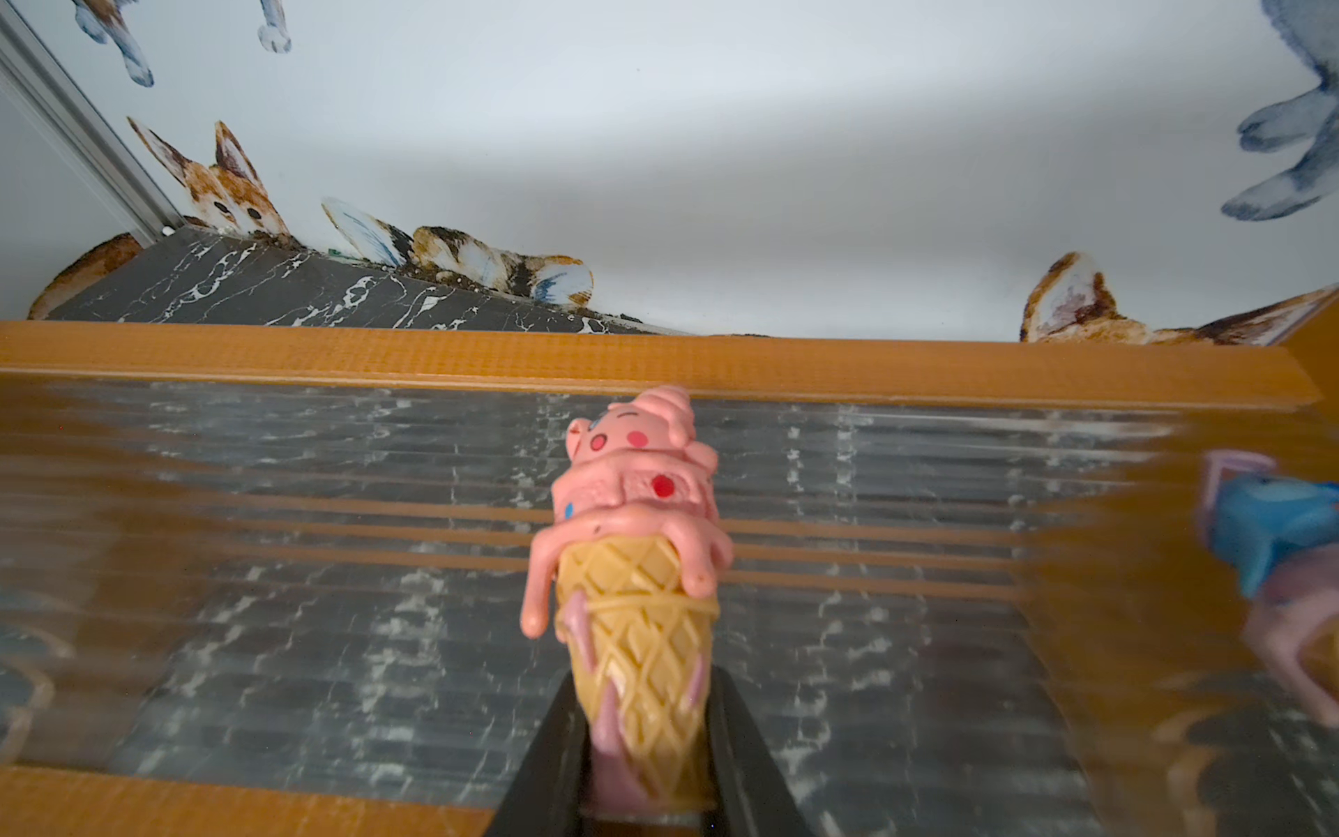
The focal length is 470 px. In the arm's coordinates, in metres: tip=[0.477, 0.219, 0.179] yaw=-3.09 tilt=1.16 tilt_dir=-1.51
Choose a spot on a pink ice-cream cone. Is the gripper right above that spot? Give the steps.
Pink ice-cream cone: pixel (638, 579)
Spot straight below the gripper: (652, 691)
Error right in the image ≈ -0.002 m
Error up in the image ≈ 0.009 m
Image right, in the arm's axes = (cos(yaw), sin(yaw)) = (cos(-3.09), sin(-3.09)) = (-0.999, -0.052)
Image up, in the arm's axes = (-sin(yaw), cos(yaw)) = (0.052, -0.999)
Move = error right · image right + error up · image up = -0.002 · (-0.999, -0.052) + 0.009 · (0.052, -0.999) = (0.002, -0.009) m
Goal = tip + move = (0.477, 0.219) + (0.002, -0.009) = (0.479, 0.210) m
Distance to move = √(0.002² + (-0.009)²) = 0.009 m
Lined up (within 0.02 m)? 0.009 < 0.02, so yes
